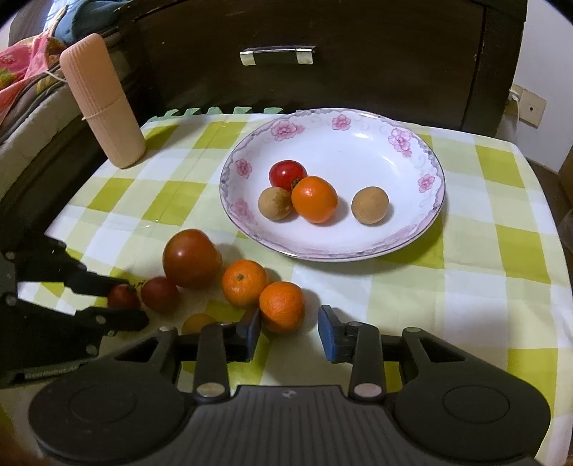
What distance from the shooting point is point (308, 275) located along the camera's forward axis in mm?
190

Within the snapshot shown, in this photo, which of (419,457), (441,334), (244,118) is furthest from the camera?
(244,118)

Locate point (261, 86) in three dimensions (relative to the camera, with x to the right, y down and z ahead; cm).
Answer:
(-3.6, -21.4, 30.6)

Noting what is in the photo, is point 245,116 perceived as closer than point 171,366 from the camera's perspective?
No

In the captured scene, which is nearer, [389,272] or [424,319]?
[424,319]

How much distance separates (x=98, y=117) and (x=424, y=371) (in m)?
0.36

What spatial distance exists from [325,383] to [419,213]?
0.13 meters

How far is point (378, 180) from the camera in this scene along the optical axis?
0.731 ft

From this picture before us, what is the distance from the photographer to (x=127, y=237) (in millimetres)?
233

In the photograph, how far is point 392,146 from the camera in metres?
0.23

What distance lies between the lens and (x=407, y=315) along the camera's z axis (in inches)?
6.41

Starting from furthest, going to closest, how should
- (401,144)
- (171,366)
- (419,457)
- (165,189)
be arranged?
(165,189)
(401,144)
(171,366)
(419,457)

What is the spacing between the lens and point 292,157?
9.89 inches

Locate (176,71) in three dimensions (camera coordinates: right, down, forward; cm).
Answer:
(-16.9, -26.9, 31.3)

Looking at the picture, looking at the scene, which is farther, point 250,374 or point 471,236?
point 471,236

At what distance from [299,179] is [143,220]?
162mm

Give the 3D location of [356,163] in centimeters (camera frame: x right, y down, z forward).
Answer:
(6.4, -8.0, 23.8)

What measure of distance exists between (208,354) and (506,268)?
0.723ft

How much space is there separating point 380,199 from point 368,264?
4.7 centimetres

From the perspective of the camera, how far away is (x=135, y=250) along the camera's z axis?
0.728ft

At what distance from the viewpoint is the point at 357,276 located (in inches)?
7.26

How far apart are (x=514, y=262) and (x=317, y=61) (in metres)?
0.29

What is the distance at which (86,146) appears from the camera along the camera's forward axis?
1.035 ft
